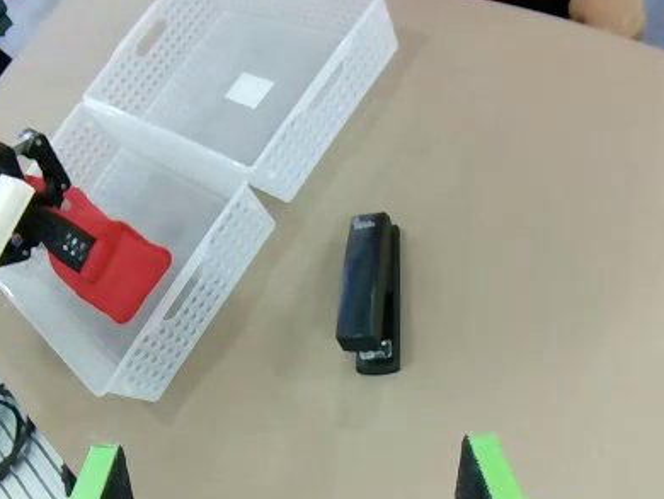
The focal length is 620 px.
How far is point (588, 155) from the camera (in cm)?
43.6
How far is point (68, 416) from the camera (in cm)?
57.6
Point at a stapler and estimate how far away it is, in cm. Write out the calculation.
Location: (366, 292)
Edge pixels: (368, 213), (368, 373)
Size in the image = 373 - 213 = 160 px
True size: about 11.9 cm
Distance from the camera = focal length * true size / size in the image = 620 * 11.9 / 160 = 46.1 cm
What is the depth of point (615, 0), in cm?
54.0
